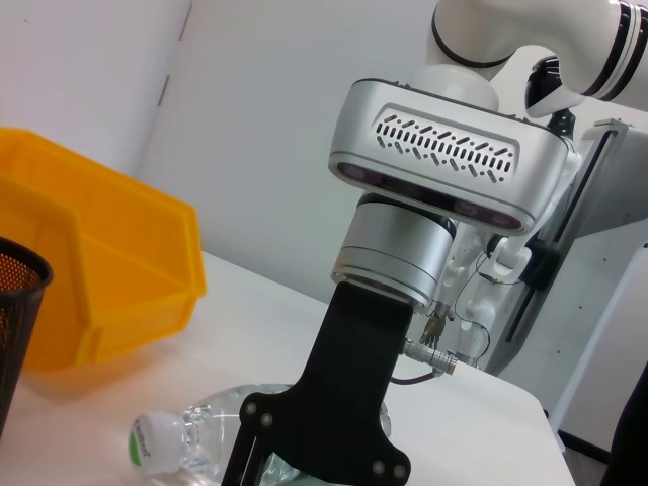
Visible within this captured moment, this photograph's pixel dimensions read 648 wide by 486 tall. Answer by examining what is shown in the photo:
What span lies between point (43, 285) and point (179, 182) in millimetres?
584

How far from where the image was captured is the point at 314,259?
2.831 feet

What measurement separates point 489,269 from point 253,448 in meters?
1.691

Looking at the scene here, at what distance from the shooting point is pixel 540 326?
2.024 meters

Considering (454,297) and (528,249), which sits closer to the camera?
(528,249)

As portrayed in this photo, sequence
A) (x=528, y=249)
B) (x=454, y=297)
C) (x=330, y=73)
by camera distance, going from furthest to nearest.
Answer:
(x=454, y=297), (x=528, y=249), (x=330, y=73)

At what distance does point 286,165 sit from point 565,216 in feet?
4.528

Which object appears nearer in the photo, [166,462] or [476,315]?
[166,462]

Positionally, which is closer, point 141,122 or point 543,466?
point 543,466

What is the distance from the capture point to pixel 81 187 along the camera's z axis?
20.86 inches

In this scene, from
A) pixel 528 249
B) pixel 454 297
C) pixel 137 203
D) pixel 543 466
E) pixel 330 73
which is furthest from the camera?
pixel 454 297

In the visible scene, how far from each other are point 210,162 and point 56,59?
0.963 feet

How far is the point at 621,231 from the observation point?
6.330ft

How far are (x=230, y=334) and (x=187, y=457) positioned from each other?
0.854ft

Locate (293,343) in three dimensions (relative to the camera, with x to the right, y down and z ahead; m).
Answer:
(-0.025, 0.103, 0.646)

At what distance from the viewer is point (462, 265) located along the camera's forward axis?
240.4 cm

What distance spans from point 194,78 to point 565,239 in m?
1.476

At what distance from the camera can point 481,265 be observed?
194.2cm

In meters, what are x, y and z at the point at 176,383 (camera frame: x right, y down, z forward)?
(-0.109, 0.107, 0.481)

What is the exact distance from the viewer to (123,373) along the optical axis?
46.6 cm

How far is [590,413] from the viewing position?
2760mm

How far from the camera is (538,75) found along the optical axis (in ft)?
6.519

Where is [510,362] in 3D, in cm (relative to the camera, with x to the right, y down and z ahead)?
(64.3, 39.0, 206.1)
